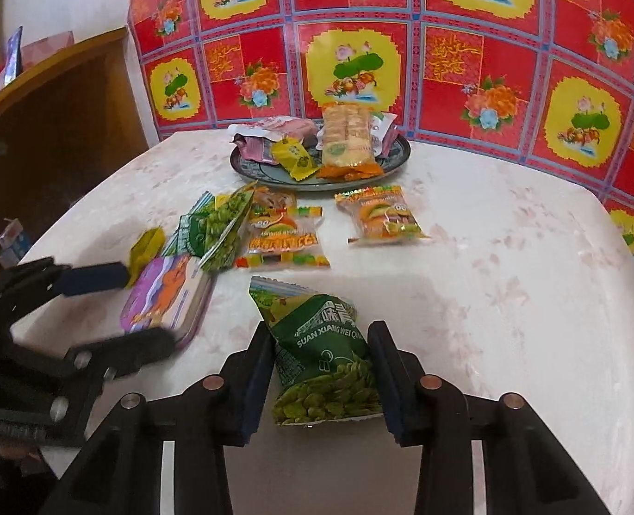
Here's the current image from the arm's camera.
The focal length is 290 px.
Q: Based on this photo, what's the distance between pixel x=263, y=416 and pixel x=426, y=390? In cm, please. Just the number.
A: 7.3
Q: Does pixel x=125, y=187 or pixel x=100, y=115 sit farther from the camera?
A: pixel x=100, y=115
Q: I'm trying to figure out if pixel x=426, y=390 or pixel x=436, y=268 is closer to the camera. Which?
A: pixel x=426, y=390
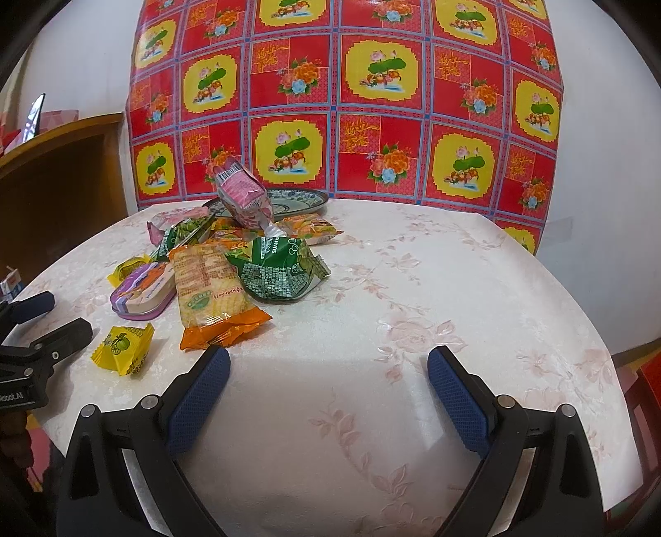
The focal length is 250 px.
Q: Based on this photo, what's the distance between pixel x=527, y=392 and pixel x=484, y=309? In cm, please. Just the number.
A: 7.0
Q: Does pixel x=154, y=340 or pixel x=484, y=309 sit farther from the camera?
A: pixel x=484, y=309
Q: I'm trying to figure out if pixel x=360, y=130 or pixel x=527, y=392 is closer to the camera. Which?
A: pixel x=527, y=392
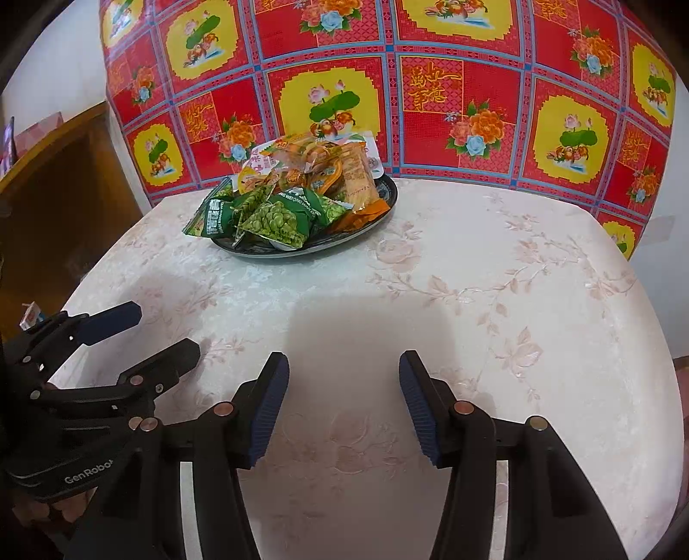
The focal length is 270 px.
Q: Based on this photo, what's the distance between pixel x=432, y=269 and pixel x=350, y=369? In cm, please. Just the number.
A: 9.0
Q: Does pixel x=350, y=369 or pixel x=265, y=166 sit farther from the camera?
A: pixel x=265, y=166
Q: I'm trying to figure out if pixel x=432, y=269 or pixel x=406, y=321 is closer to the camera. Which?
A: pixel x=406, y=321
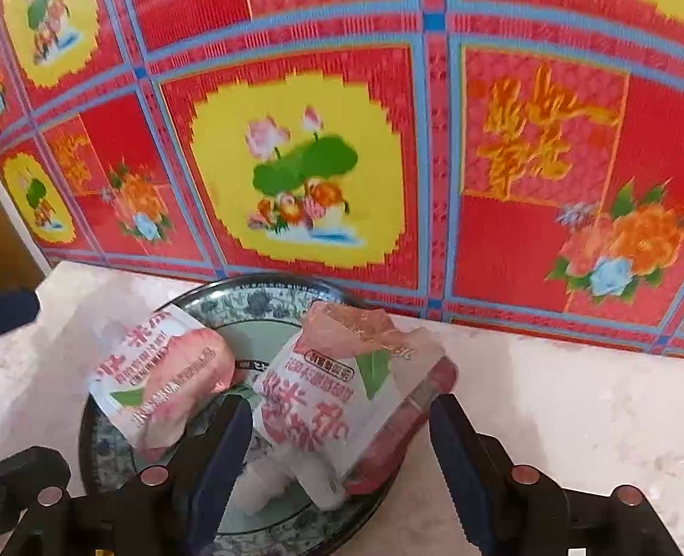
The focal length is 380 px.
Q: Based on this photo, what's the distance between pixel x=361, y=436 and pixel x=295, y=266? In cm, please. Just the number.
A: 12.4
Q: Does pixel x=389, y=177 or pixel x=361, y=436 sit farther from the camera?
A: pixel x=389, y=177
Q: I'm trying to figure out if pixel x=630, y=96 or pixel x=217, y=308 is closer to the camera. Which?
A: pixel x=630, y=96
